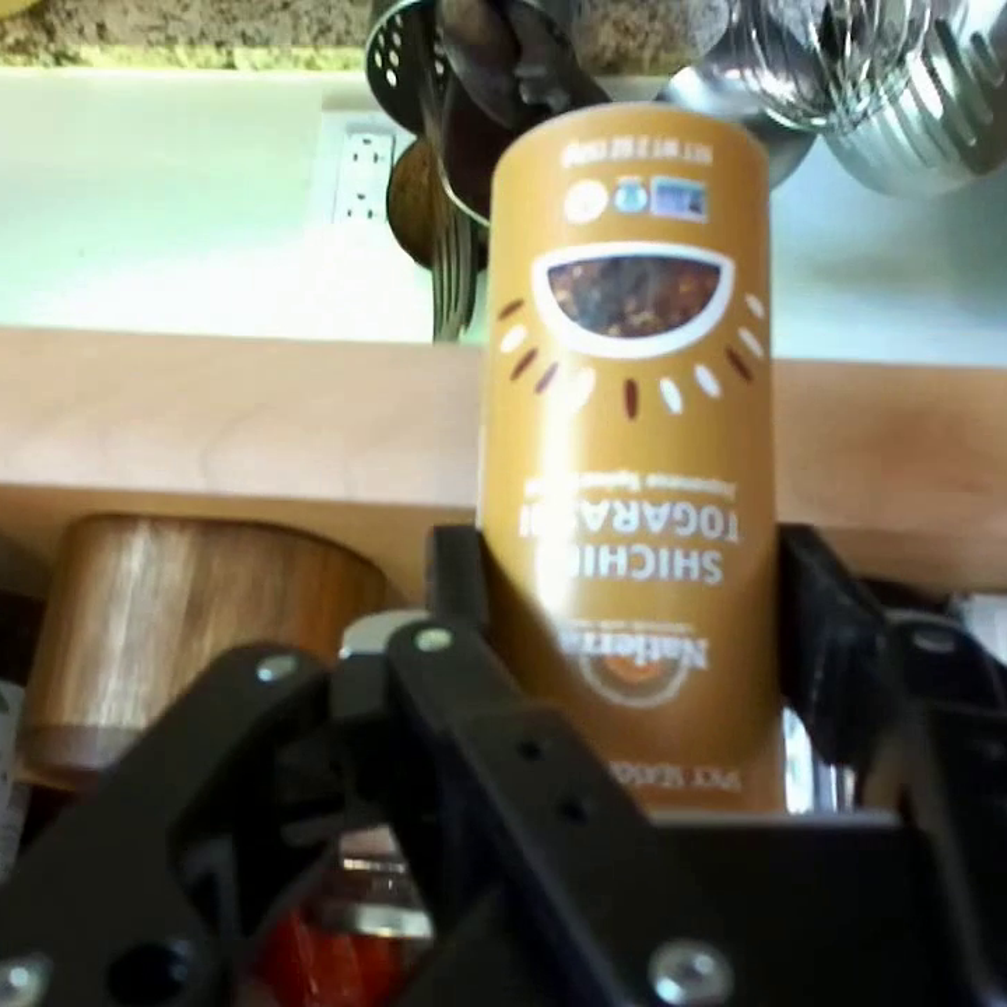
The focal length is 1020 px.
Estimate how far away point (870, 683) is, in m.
0.129
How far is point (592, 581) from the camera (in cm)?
14.4
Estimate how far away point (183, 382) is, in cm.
24.6
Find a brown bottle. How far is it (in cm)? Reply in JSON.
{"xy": [630, 421], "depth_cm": 14.7}
